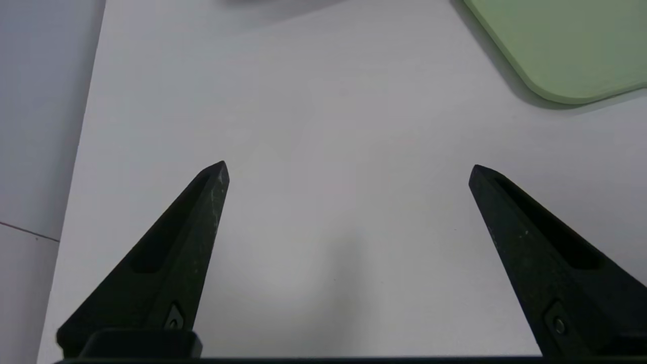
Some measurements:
Input: Please report the distance between the lens and pixel 586,187. Answer in a sentence.
Output: Pixel 586,187 appears at a camera distance of 22.4 cm.
Input: Is pixel 113,43 further back in the scene than pixel 272,124? (Y/N)
Output: Y
Input: How much distance separates the camera from pixel 335,65? Answer in a sentence.
Output: The distance from the camera to pixel 335,65 is 32.3 cm.
